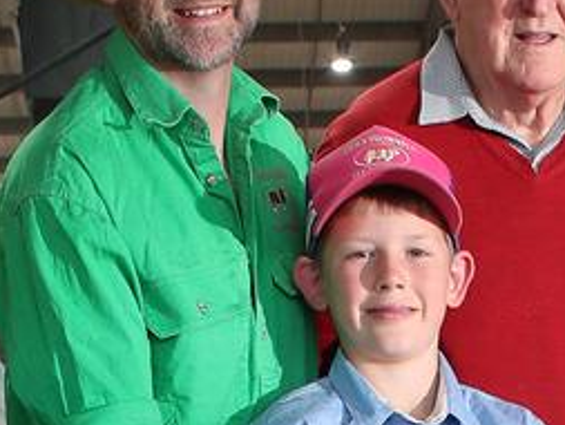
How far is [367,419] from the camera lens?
88.6 inches

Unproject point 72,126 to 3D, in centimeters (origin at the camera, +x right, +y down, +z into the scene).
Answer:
(-24, -10, 218)

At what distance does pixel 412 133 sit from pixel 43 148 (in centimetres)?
68

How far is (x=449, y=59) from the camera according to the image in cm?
272

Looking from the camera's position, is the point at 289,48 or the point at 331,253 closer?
the point at 331,253

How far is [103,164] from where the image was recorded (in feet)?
7.04

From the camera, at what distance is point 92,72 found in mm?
2303

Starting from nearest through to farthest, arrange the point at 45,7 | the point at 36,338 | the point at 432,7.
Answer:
the point at 36,338, the point at 45,7, the point at 432,7

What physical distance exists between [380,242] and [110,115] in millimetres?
365

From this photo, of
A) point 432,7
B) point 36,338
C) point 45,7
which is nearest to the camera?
point 36,338

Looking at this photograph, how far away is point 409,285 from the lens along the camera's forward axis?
229 cm

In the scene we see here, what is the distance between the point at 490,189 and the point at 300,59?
13256 millimetres

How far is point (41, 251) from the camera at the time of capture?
2074 millimetres

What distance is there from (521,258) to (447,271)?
0.26 m

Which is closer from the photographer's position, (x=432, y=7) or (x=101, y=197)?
(x=101, y=197)

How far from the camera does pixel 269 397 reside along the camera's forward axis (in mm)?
2213

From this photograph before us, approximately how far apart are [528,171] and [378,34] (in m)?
12.9

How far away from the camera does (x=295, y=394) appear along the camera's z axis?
2.21 metres

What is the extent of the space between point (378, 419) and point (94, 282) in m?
0.41

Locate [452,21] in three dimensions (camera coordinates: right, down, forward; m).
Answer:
(0.25, -0.28, 2.74)

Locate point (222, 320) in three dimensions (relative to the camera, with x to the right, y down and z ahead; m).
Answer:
(-0.07, 0.12, 2.15)

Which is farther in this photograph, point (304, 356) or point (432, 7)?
point (432, 7)

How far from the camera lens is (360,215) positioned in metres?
2.29
